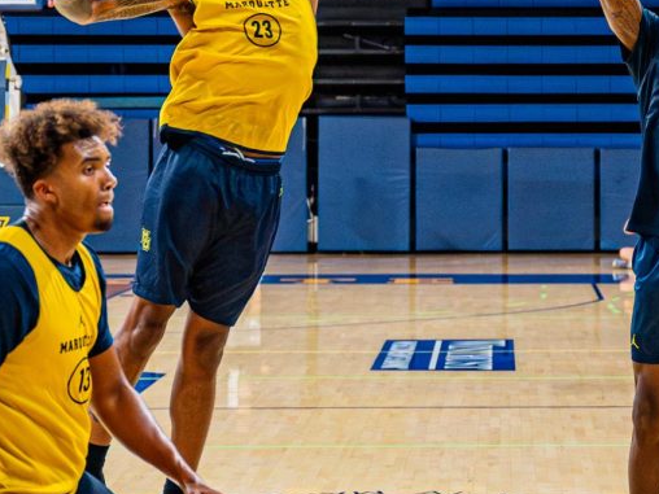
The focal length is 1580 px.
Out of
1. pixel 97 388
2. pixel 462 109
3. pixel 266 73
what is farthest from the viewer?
pixel 462 109

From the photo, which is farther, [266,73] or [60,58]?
[60,58]

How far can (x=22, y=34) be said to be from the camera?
20.0 meters

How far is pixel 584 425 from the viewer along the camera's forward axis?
807 centimetres

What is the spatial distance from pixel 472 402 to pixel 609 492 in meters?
2.36

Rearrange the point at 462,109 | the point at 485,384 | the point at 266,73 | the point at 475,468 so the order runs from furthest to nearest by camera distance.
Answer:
the point at 462,109 > the point at 485,384 > the point at 475,468 > the point at 266,73

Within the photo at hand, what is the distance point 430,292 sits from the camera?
1510 cm

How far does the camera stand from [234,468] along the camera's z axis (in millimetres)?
7107

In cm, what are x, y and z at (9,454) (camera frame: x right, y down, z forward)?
(-65, 42, 327)

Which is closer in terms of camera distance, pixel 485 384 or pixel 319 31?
pixel 485 384

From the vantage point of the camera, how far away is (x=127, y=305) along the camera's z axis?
13.3m

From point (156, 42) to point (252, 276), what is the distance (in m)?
15.4

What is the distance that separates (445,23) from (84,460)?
1658 cm

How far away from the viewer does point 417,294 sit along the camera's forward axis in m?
14.9

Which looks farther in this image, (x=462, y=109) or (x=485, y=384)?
(x=462, y=109)

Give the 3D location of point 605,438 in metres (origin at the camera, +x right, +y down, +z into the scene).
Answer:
(1.36, 0.94, 7.73)

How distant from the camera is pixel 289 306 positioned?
13.8 m

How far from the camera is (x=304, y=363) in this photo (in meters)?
10.4

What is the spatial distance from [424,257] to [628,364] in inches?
365

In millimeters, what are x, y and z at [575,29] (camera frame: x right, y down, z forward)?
(3085, -2735, 19585)

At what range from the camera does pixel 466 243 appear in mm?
19682

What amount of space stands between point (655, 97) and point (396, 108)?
15.1m

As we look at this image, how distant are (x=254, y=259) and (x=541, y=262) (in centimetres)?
1367
